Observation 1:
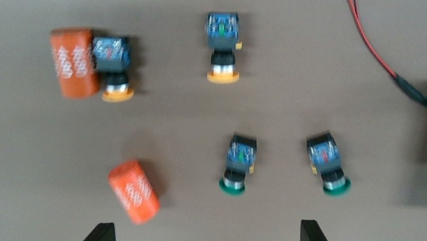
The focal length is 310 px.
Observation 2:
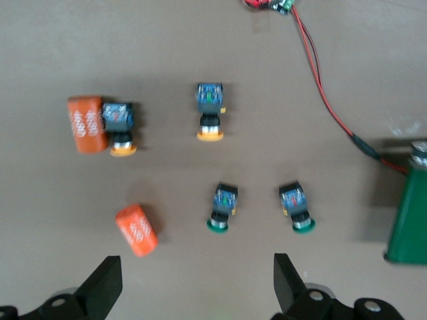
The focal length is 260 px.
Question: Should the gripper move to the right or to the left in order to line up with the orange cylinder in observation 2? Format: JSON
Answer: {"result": "left"}

